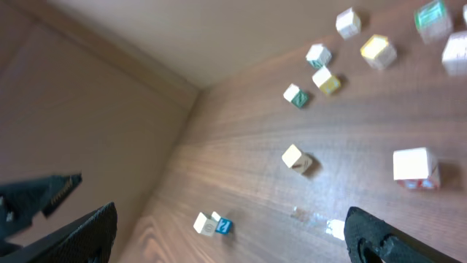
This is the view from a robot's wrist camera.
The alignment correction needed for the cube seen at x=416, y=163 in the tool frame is 0.186 m to the right and 0.057 m down.
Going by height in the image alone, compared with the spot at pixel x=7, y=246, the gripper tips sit higher.
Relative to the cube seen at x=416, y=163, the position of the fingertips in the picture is lower.
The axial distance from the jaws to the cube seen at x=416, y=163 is 0.131 m.
